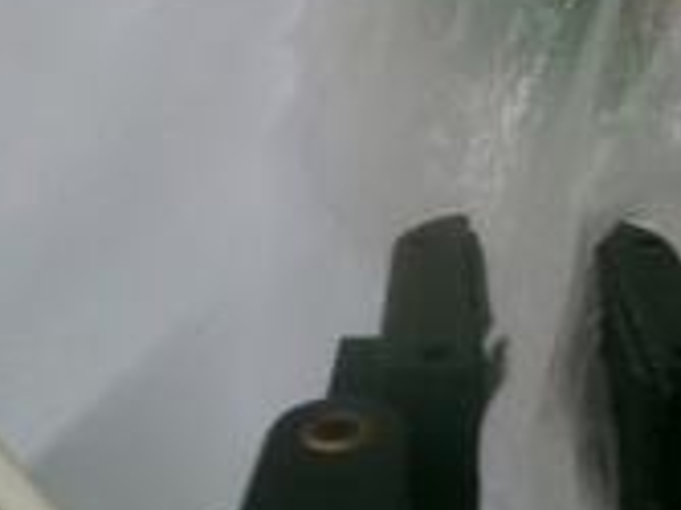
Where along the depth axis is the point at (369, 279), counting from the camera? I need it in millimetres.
221 mm
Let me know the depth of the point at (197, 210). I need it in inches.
8.8 in
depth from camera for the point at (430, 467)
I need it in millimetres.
78 mm
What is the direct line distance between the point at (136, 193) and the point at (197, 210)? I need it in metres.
0.015 m
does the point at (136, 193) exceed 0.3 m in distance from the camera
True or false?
false
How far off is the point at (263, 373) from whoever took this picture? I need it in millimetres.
212 mm
